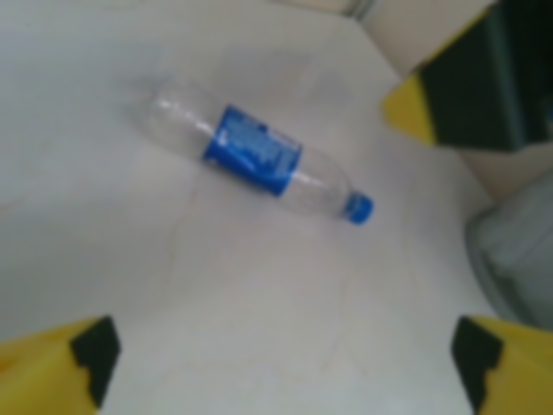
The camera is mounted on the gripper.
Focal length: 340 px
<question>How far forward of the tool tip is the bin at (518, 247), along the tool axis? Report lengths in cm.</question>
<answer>28.8 centimeters.</answer>
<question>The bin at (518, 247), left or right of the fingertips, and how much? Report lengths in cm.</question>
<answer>Right: 29.7 centimeters.</answer>
